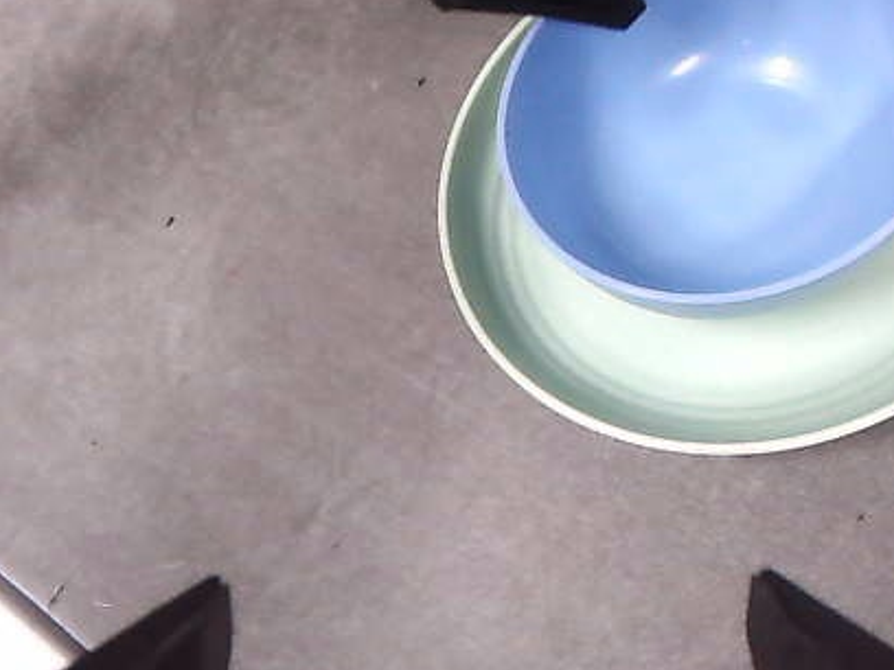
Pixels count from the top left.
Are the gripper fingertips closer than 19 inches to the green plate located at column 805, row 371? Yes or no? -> yes
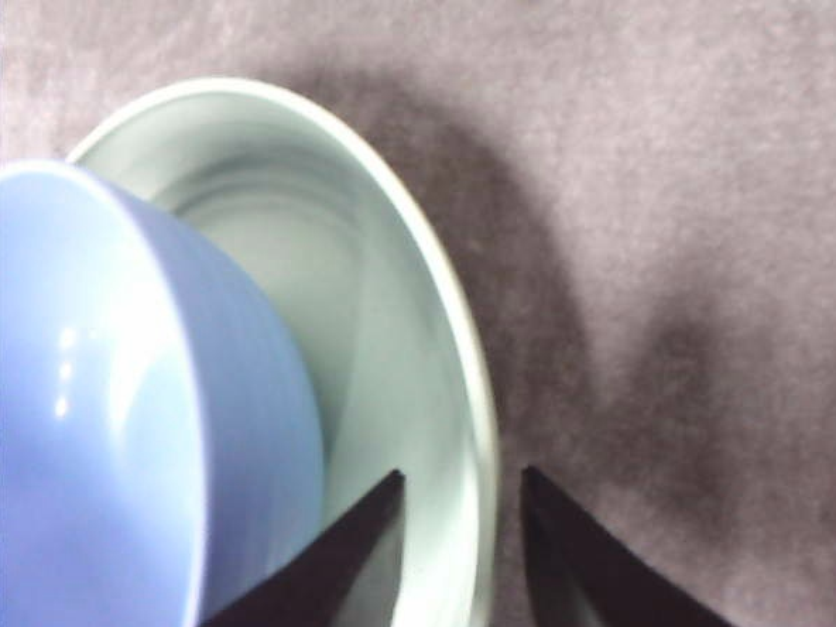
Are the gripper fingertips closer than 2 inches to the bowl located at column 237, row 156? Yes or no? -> no
